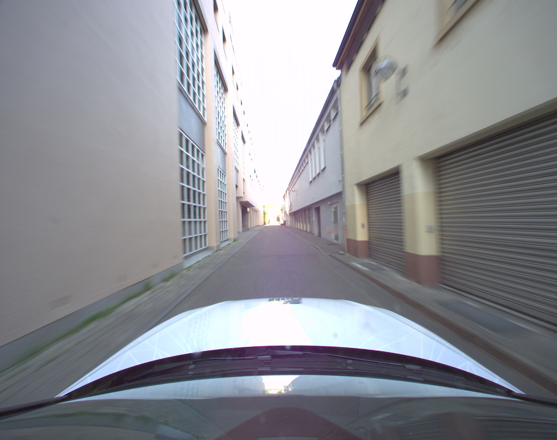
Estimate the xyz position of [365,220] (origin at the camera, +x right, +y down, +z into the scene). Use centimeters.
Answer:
(325, 5, 814)

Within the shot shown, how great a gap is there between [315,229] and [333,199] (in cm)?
584

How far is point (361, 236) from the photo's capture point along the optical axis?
8163mm

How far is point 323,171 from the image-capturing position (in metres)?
13.1

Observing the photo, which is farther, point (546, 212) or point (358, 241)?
point (358, 241)

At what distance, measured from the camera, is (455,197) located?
4.27 metres

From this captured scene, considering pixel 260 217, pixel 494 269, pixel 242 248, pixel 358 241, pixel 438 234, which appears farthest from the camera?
pixel 260 217

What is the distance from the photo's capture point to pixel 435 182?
4.73 metres

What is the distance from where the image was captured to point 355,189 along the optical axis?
26.9ft

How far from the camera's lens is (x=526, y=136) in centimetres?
303

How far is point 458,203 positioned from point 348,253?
5.12 meters

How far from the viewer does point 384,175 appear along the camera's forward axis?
648 cm

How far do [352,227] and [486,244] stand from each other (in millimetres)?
5029

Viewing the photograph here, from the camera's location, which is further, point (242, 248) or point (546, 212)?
point (242, 248)

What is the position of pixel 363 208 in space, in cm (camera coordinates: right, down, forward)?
(318, -39, 816)

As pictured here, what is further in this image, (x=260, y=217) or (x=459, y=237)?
(x=260, y=217)

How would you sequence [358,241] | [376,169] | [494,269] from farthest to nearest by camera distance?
[358,241] > [376,169] > [494,269]

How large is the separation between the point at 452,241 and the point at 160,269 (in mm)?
6507

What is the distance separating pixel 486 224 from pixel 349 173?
17.9ft

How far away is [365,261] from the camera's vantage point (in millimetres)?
7242

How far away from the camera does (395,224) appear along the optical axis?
20.8ft

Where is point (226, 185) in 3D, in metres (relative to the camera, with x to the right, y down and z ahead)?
(-3.78, -2.26, 14.17)

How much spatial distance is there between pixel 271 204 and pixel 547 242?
215 feet
